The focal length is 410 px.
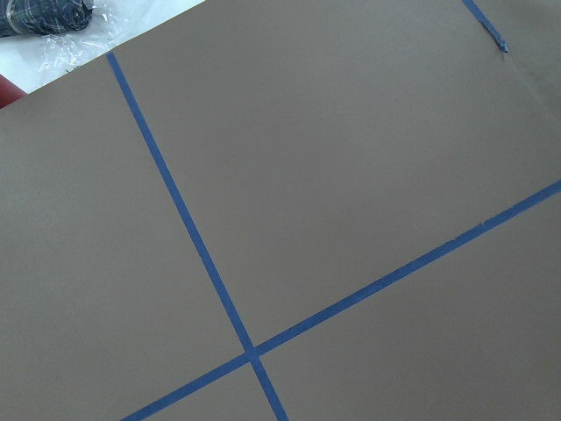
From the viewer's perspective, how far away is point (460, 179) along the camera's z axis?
16.83 inches

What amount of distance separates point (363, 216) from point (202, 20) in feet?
1.023

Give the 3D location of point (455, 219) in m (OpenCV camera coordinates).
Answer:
(0.179, 0.007, 0.419)

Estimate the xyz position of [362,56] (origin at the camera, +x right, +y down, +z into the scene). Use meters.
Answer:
(0.094, -0.180, 0.470)

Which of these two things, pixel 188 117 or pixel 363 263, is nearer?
pixel 363 263

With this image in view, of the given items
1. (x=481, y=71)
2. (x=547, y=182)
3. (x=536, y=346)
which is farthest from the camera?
(x=481, y=71)

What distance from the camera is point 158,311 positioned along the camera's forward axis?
42.8 cm

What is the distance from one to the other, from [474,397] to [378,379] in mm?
90

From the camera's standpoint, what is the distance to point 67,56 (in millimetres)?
579

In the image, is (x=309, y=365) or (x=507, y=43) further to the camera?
(x=507, y=43)

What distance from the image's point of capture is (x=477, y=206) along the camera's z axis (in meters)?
0.420

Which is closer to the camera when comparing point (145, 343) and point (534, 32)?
point (145, 343)

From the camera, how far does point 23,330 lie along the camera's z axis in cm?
43.7

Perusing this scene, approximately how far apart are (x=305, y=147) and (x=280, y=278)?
0.146 metres

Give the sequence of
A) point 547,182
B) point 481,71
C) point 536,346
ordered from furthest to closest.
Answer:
point 481,71 > point 547,182 > point 536,346

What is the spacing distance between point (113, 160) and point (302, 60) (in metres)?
0.248

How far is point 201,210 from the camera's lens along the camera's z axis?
448mm

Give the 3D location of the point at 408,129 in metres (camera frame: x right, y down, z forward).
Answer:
(0.140, -0.091, 0.445)

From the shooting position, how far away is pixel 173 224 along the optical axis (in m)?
0.448

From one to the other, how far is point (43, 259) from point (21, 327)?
0.247 ft

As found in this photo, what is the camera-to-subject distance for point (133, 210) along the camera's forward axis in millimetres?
456

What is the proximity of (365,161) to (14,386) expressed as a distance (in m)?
0.440

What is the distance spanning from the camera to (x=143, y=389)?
41.1 cm
